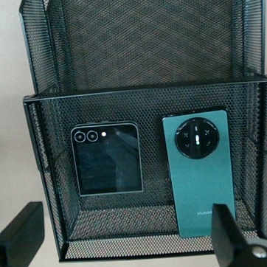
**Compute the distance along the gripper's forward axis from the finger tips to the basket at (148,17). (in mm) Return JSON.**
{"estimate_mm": 257}

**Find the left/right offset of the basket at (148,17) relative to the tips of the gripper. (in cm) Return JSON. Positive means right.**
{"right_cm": 1.1}

